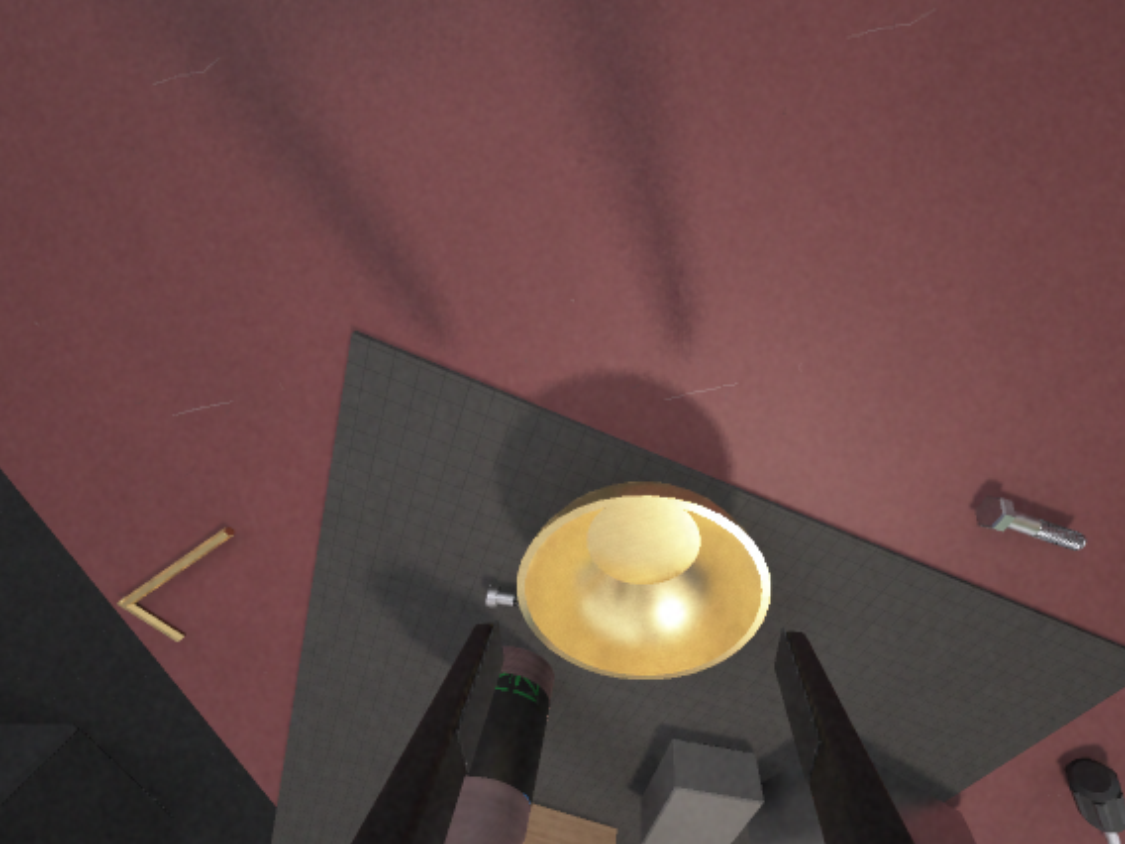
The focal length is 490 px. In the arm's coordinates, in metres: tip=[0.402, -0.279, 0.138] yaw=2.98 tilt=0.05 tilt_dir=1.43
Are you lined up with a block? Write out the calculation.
Block: pixel (700, 799)
Going straight down, the gripper lands at: (641, 491)
Offset right in the image ≈ 0.035 m
Offset up in the image ≈ -0.187 m
Image right, in the arm's axes = (cos(yaw), sin(yaw)) = (cos(2.98), sin(2.98)) = (-0.987, 0.161)
Image up, in the arm's axes = (-sin(yaw), cos(yaw)) = (-0.161, -0.987)
Move = offset right * image right + offset up * image up = 0.035 * (-0.987, 0.161) + (-0.187) * (-0.161, -0.987) = (-0.004, 0.190) m
New position = tip + move = (0.402, -0.279) + (-0.004, 0.190) = (0.398, -0.089) m
Distance to move = sqrt((-0.004)^2 + 0.190^2) = 0.190 m
Lined up (within 0.02 m)? 0.190 >= 0.02, so no
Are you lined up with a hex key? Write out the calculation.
Hex key: pixel (167, 575)
Going straight down, the gripper lands at: (641, 491)
Offset right in the image ≈ -0.219 m
Offset up in the image ≈ -0.057 m
Image right, in the arm's axes = (cos(yaw), sin(yaw)) = (cos(2.98), sin(2.98)) = (-0.987, 0.161)
Image up, in the arm's axes = (-sin(yaw), cos(yaw)) = (-0.161, -0.987)
Move = offset right * image right + offset up * image up = -0.219 * (-0.987, 0.161) + (-0.057) * (-0.161, -0.987) = (0.225, 0.021) m
New position = tip + move = (0.402, -0.279) + (0.225, 0.021) = (0.627, -0.258) m
Distance to move = sqrt(0.225^2 + 0.021^2) = 0.226 m
Lined up (within 0.02 m)? 0.226 >= 0.02, so no
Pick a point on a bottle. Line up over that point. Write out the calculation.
Bottle: pixel (492, 801)
Going straight down, the gripper lands at: (641, 491)
Offset right in the image ≈ -0.056 m
Offset up in the image ≈ -0.104 m
Image right, in the arm's axes = (cos(yaw), sin(yaw)) = (cos(2.98), sin(2.98)) = (-0.987, 0.161)
Image up, in the arm's axes = (-sin(yaw), cos(yaw)) = (-0.161, -0.987)
Move = offset right * image right + offset up * image up = -0.056 * (-0.987, 0.161) + (-0.104) * (-0.161, -0.987) = (0.072, 0.094) m
New position = tip + move = (0.402, -0.279) + (0.072, 0.094) = (0.474, -0.185) m
Distance to move = sqrt(0.072^2 + 0.094^2) = 0.118 m
Lined up before moving (within 0.02 m)? 0.118 >= 0.02, so no
